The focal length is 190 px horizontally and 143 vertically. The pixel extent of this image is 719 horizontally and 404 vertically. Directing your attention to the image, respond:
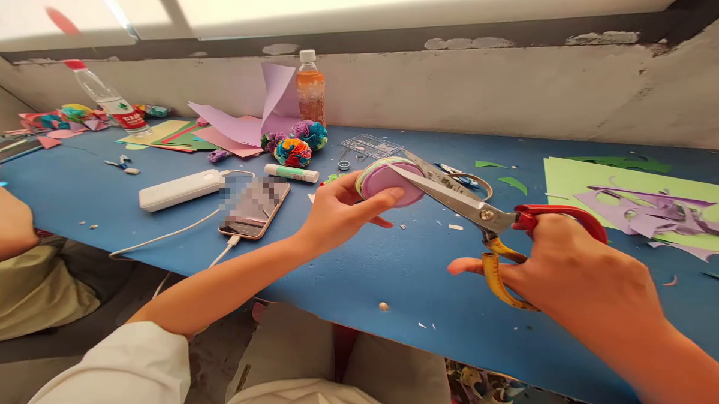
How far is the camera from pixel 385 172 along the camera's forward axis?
0.158m

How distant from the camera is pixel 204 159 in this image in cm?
40.5

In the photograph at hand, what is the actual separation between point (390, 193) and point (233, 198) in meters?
0.312

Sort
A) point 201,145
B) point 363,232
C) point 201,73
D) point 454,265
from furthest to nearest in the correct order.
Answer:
point 201,73, point 201,145, point 363,232, point 454,265

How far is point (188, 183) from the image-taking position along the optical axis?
0.299 meters

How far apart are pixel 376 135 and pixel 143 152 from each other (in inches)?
25.38

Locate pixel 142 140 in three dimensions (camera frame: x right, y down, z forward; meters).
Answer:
(-0.648, -0.249, 0.443)

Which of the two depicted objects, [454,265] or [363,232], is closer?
[454,265]

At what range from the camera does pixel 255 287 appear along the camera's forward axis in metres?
0.182

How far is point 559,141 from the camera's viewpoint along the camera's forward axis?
0.618m

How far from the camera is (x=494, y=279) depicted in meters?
0.191

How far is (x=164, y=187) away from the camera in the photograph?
288 mm

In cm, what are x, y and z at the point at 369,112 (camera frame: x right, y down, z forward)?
(2.3, -33.9, 57.4)

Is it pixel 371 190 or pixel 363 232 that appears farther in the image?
pixel 363 232

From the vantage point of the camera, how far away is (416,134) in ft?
1.838

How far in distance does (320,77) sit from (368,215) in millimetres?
439

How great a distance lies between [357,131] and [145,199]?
54.0 centimetres

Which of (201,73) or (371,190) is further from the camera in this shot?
(201,73)

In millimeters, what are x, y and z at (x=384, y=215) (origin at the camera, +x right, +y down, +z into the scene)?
(38, 30, 336)

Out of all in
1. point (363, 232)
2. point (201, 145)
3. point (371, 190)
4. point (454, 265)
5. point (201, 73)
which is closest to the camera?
point (371, 190)

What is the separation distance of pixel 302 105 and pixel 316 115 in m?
0.042

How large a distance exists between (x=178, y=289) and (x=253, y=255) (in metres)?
0.096

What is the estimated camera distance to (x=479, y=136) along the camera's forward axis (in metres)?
0.581
